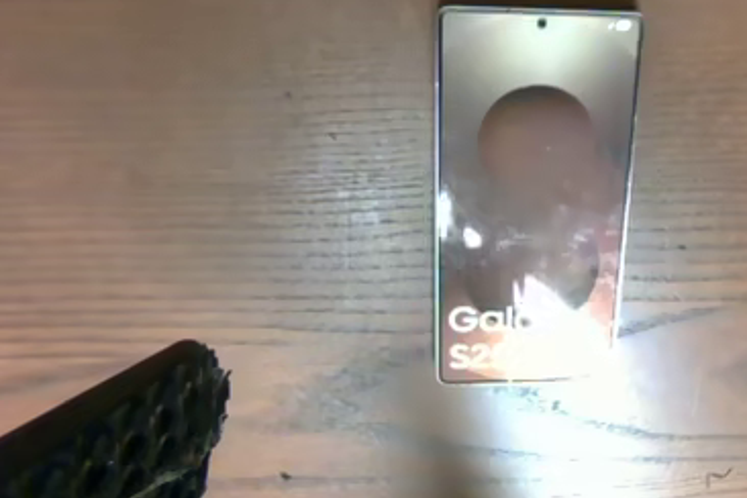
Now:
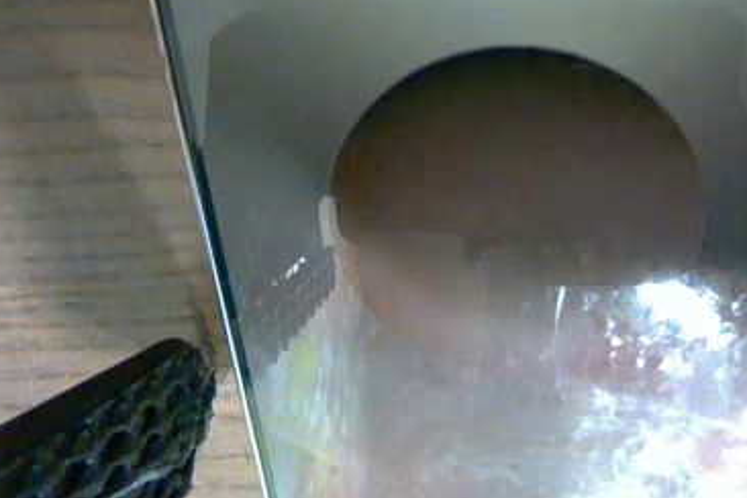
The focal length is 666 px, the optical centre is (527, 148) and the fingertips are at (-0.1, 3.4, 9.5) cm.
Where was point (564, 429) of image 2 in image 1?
[550, 221]
